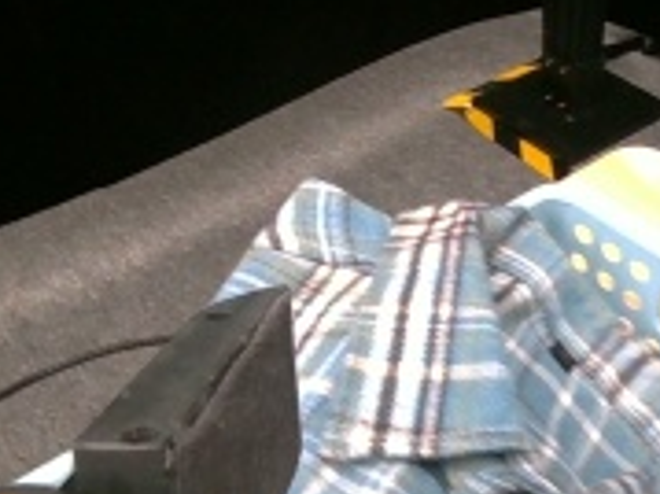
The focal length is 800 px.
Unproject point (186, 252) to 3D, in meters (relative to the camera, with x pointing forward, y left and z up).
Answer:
(1.439, 0.238, -0.011)

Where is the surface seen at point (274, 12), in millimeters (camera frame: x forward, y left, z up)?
(1403, 86, 393)

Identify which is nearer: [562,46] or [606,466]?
[606,466]

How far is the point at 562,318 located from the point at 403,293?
79mm

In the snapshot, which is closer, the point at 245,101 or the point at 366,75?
the point at 245,101

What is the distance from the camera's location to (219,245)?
144.4cm

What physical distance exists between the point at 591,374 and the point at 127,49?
116.7 cm

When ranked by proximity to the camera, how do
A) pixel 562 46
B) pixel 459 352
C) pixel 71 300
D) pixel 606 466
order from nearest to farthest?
pixel 459 352
pixel 606 466
pixel 71 300
pixel 562 46

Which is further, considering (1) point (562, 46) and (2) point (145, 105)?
(1) point (562, 46)

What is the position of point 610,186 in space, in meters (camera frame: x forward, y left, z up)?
(0.446, -0.162, 0.036)

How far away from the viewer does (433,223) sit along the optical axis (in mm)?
277

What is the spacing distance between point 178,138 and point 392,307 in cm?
126.5

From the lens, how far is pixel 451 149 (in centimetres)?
157.3

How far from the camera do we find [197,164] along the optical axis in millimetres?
1615

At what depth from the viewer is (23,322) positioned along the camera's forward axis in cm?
137.5

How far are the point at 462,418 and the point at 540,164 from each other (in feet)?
4.469

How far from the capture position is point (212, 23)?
1363mm

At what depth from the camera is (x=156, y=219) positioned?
151.2cm

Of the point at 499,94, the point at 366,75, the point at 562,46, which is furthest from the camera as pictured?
the point at 366,75

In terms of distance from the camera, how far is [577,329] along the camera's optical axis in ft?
0.965

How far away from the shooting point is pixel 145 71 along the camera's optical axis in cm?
136.0

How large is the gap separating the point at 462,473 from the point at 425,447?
0.039 ft

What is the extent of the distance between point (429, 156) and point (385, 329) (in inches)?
53.08
